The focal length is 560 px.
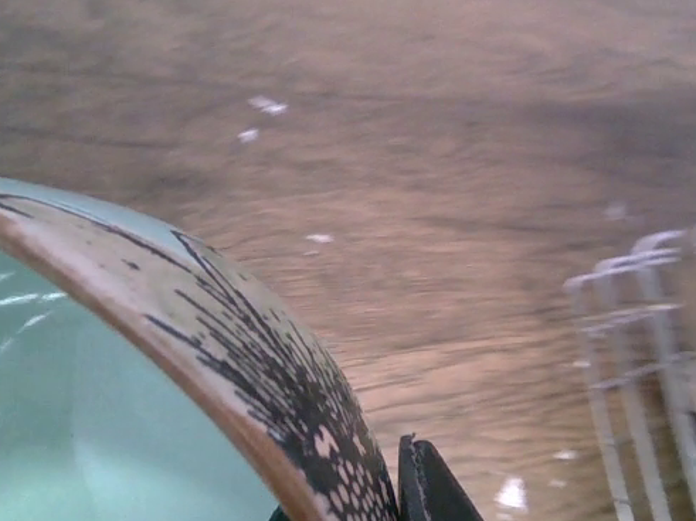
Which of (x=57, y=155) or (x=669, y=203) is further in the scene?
(x=669, y=203)

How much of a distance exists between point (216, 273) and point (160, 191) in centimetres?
18.3

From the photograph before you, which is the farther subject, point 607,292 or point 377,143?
point 607,292

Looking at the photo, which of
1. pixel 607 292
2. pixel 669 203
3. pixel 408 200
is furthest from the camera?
pixel 669 203

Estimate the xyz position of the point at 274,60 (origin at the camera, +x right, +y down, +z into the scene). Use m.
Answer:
(-0.037, -0.102, 0.287)

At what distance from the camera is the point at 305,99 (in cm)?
28.9

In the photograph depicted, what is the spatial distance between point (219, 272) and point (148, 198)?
0.593 ft

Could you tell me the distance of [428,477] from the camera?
0.075m

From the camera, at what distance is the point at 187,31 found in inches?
10.74

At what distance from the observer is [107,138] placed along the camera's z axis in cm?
24.8

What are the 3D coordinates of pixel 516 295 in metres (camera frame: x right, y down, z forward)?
(0.096, 0.020, 0.313)

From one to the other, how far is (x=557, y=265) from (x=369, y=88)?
152mm

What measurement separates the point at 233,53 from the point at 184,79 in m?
0.030

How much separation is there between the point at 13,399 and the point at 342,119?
0.215 metres

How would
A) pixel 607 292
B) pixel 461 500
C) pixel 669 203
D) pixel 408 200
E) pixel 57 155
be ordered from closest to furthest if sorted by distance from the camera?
pixel 461 500 → pixel 57 155 → pixel 408 200 → pixel 607 292 → pixel 669 203

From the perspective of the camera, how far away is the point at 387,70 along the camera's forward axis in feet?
1.025

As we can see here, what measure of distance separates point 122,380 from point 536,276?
0.255m

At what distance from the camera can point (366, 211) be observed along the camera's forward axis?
0.288 metres

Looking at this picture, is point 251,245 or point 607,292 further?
point 607,292

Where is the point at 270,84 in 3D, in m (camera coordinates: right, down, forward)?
(-0.039, -0.089, 0.283)

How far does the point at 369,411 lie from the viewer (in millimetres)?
265

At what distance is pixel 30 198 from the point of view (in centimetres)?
6.3

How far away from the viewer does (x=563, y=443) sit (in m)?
0.303
